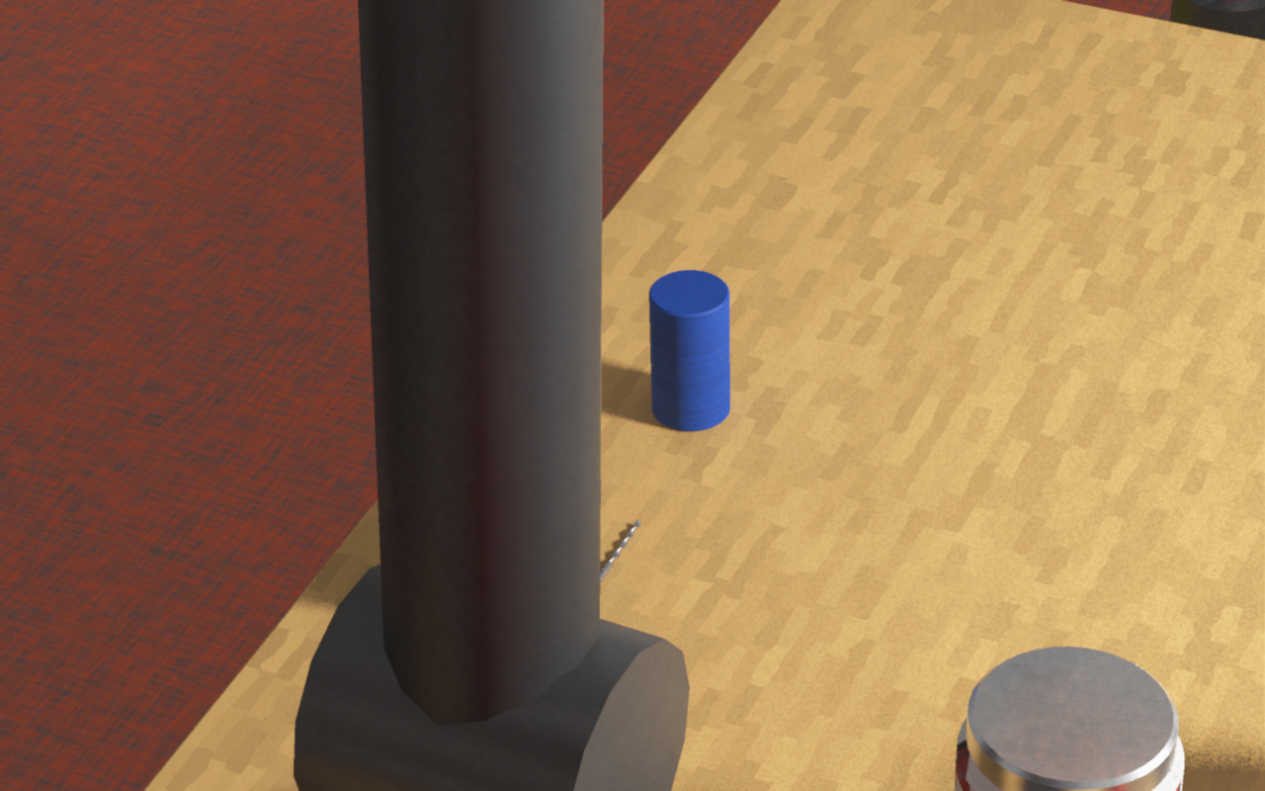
From the lens, the spot at (651, 109) is about 11.4 feet away.
The camera sees the cylinder near (690, 350) at a depth of 4.8 feet.
The distance between the lens and the spot at (532, 341) is 3.5 feet.
Straight-line distance, the spot at (610, 159) to the cylinder near (690, 350): 6.3 feet.
Comparing how far the spot at (419, 786) and the spot at (78, 119) are from the camera, the nearer is the spot at (419, 786).
Between the spot at (745, 701) and the spot at (610, 159), the one that lies farther from the camera is the spot at (610, 159).
